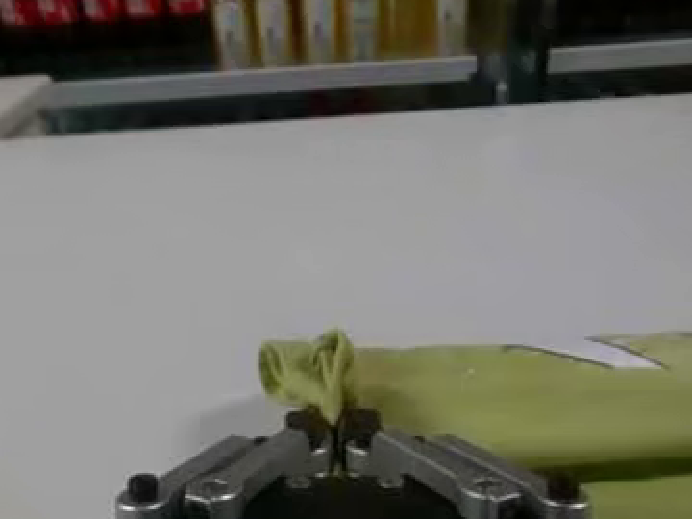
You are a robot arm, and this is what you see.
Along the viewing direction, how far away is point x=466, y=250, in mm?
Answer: about 377 mm
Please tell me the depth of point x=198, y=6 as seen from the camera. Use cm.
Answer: about 100.6 cm
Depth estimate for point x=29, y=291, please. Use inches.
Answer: about 13.7 in
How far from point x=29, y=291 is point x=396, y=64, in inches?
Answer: about 32.5 in
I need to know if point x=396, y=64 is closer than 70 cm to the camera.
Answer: no
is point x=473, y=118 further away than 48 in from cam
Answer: no
